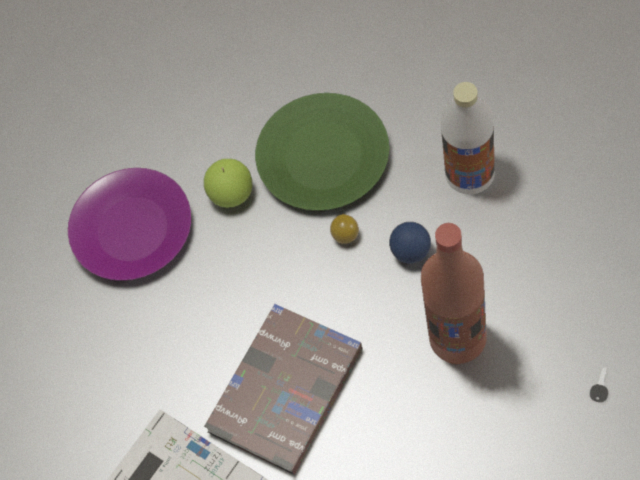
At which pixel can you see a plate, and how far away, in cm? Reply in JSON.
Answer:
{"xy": [129, 223], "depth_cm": 196.6}

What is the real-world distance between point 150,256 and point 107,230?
7.9 cm

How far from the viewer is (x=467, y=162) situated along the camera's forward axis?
1.845m

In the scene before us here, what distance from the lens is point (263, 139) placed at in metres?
1.984

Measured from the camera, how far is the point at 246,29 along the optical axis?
209.6 centimetres

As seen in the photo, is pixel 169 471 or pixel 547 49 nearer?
pixel 169 471

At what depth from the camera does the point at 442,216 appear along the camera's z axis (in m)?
1.915

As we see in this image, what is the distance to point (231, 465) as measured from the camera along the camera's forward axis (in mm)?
1755

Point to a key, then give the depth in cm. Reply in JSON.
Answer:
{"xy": [599, 389], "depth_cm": 177.4}

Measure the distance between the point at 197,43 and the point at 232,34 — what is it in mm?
54

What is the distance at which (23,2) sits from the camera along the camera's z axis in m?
2.171

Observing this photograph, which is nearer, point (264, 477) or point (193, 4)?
point (264, 477)

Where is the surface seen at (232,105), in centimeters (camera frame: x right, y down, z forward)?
(-12.8, -19.7, 203.8)

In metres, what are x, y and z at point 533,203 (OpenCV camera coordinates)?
(0.292, -0.050, 1.907)

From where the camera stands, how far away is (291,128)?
1.998 m

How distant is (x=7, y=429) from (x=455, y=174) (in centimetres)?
69.0

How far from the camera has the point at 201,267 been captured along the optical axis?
1926mm

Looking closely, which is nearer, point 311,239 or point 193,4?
point 311,239

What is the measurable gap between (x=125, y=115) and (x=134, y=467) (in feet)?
1.815
